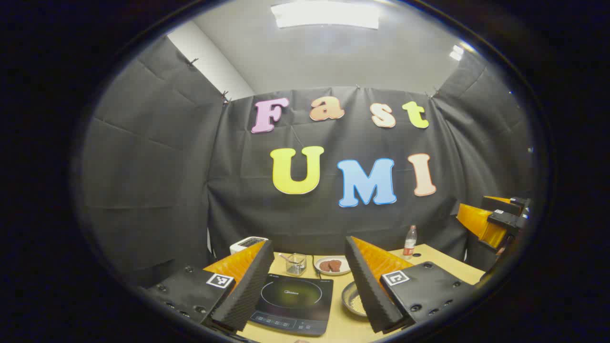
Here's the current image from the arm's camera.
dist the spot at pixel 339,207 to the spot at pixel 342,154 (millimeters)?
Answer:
approximately 380 millimeters
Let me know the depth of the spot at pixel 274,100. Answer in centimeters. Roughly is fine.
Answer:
approximately 113 centimeters
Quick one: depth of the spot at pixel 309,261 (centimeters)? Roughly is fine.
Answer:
approximately 75 centimeters
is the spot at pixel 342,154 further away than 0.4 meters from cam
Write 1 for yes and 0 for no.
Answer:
1
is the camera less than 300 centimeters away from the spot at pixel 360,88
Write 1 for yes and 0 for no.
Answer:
1
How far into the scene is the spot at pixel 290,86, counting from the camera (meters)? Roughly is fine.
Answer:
approximately 2.26 meters
